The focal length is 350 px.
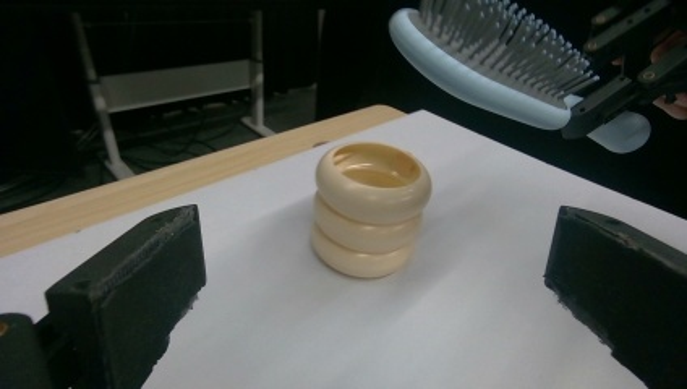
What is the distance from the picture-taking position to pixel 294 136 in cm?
58.4

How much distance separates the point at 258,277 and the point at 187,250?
0.25 m

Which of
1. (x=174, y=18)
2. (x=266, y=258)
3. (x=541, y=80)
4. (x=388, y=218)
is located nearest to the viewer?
(x=541, y=80)

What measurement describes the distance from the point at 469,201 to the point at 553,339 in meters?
0.19

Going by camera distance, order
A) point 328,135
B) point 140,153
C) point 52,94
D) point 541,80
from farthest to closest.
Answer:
point 140,153 → point 52,94 → point 328,135 → point 541,80

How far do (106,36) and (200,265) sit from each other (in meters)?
1.69

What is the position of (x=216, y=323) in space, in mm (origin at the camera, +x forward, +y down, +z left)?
(273, 100, 99)

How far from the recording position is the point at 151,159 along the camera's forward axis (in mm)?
1626

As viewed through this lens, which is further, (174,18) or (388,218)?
(174,18)

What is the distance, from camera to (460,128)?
2.118 ft

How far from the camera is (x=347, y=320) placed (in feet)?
0.95

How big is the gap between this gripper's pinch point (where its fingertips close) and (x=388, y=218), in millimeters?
171

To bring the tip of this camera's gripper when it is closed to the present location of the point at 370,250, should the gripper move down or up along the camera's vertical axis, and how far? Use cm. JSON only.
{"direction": "down", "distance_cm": 4.0}

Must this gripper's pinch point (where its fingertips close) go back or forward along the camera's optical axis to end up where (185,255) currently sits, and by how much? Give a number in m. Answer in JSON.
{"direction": "back", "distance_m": 0.035}

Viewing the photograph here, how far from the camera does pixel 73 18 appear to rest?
1.21 metres

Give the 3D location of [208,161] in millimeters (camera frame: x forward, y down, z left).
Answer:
(494, -47, 191)

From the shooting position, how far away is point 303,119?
7.167 feet

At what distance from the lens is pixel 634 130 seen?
9.19 inches

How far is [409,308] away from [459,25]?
0.23m

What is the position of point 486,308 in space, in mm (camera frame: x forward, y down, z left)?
(320, 104, -131)

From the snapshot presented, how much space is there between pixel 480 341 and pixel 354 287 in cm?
11.4

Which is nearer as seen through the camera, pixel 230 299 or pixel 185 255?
pixel 185 255

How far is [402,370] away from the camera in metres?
0.26

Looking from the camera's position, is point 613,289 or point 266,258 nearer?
point 613,289

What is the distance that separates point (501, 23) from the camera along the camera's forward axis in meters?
0.17

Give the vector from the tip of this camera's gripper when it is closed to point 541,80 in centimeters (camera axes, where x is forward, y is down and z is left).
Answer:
(6.0, -6.4, -8.9)

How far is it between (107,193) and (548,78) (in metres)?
0.45
